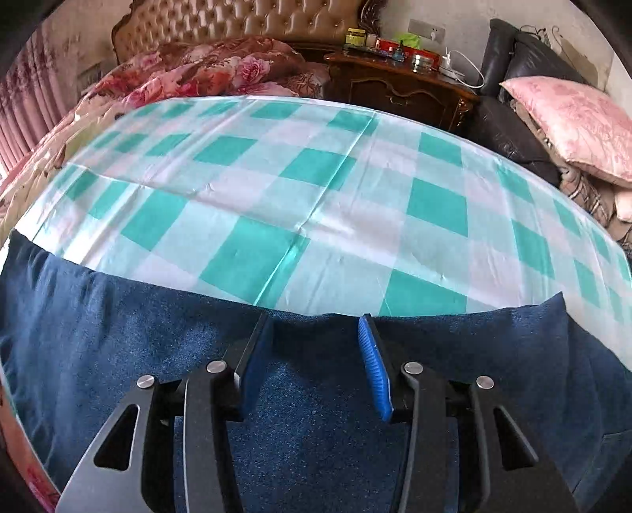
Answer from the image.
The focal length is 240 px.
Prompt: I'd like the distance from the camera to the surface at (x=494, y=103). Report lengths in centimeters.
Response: Approximately 56.2 cm

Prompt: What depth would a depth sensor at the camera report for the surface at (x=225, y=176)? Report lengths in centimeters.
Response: Approximately 20.9 cm

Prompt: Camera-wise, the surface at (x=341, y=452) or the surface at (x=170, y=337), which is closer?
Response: The surface at (x=341, y=452)

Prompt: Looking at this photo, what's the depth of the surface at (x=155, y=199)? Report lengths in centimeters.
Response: Approximately 19.5 cm

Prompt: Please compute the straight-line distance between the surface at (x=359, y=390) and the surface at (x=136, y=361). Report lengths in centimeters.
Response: Approximately 12.2 cm

